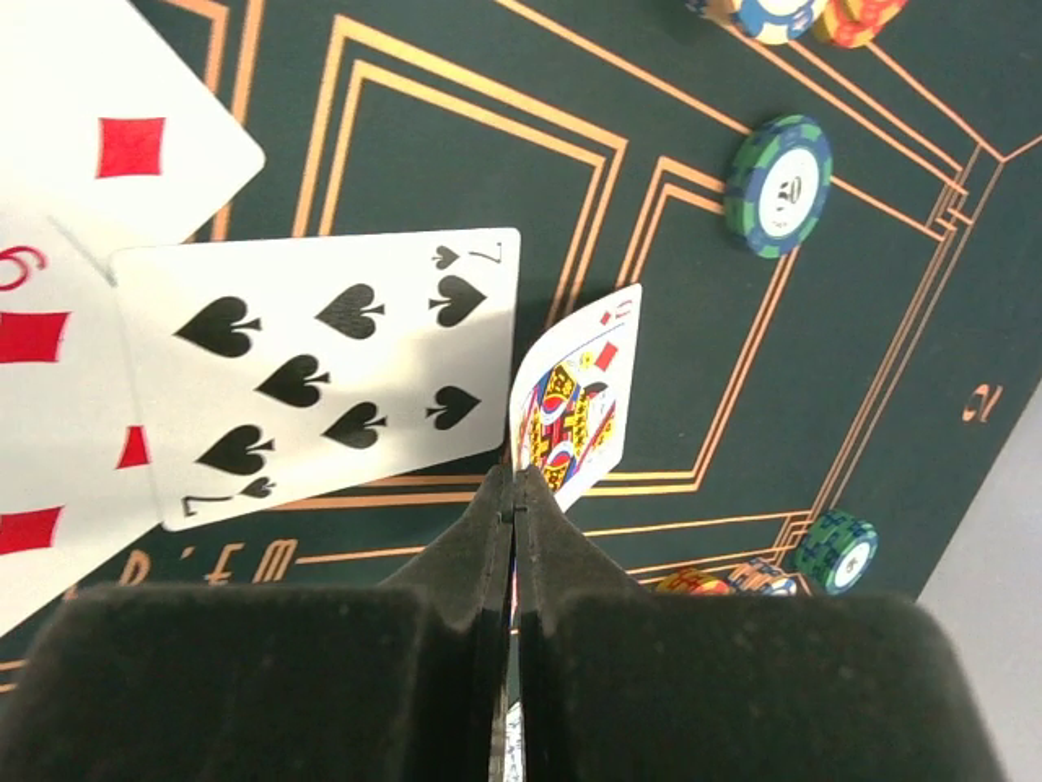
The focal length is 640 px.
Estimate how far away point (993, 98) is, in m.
0.25
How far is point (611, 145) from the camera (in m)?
0.16
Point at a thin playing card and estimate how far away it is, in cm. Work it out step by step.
Location: (305, 367)
Edges: (137, 390), (509, 362)
Span in pixels = √((509 − 137)² + (390 − 362)²) = 373 px
Physical span ≈ 8.7 cm
Distance = focal length × physical span / span in pixels = 640 × 8.7 / 373 = 14.9 cm
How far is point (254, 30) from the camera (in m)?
0.11
